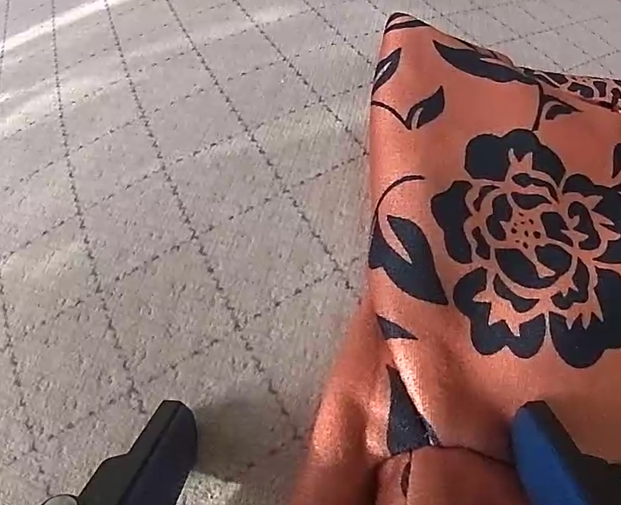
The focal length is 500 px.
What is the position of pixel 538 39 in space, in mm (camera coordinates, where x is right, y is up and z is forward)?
(127, 123, 241)

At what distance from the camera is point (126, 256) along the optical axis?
148mm

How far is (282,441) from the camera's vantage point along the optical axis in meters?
0.116

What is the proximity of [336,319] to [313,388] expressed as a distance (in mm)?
21

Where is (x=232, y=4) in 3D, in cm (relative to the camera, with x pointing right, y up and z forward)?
(-4.5, 13.6, 24.5)

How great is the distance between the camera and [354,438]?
0.105 m

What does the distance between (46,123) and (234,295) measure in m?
0.127

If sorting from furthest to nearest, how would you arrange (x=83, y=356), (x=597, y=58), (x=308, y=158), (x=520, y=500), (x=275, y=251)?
1. (x=597, y=58)
2. (x=308, y=158)
3. (x=275, y=251)
4. (x=83, y=356)
5. (x=520, y=500)

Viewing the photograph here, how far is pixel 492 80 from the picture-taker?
161mm

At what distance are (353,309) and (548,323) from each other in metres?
0.054

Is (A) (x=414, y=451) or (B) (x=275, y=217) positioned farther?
(B) (x=275, y=217)

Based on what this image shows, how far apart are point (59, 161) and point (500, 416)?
0.578 ft

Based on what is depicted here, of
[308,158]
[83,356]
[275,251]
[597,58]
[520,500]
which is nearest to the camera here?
[520,500]

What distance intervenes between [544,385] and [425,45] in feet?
0.408

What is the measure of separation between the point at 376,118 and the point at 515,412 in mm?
99

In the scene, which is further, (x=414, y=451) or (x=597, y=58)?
(x=597, y=58)

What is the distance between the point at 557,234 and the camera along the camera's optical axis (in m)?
0.131

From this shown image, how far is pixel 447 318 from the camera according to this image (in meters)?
0.116

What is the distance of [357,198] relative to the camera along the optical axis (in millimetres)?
164

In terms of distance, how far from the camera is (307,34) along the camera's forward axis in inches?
8.88

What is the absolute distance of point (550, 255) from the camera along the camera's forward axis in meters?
0.127

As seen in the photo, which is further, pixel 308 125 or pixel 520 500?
pixel 308 125

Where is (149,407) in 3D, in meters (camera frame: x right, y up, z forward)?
(-0.043, -0.040, 0.120)
